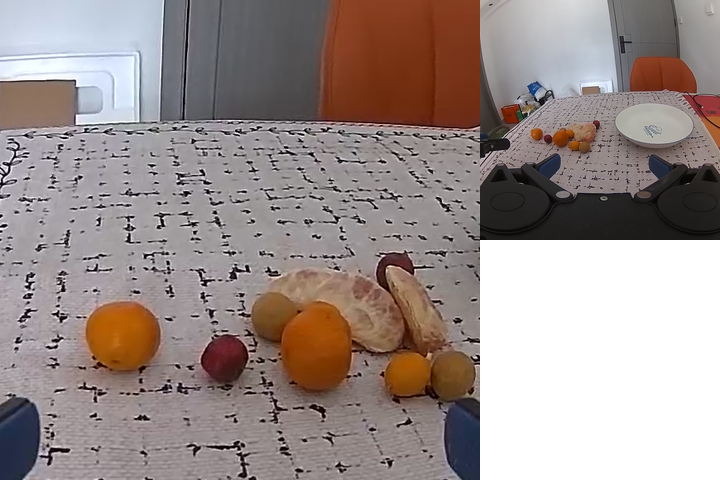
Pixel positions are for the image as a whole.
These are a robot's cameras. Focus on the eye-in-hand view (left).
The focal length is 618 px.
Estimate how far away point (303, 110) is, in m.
1.916
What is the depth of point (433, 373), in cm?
31.0
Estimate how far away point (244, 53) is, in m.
1.795
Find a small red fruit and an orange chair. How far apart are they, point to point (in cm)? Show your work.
Small red fruit: pixel (223, 357), depth ≈ 30.7 cm
Orange chair: pixel (437, 52), depth ≈ 96.2 cm
Difference in the image plane ≈ 51.6 cm
Depth difference = 96.2 - 30.7 = 65.5 cm
Straight-line distance = √(difference in the image plane² + depth difference²) = √(51.6² + 65.5²) = 83.4 cm
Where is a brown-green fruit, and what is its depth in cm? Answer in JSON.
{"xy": [451, 374], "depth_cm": 30.5}
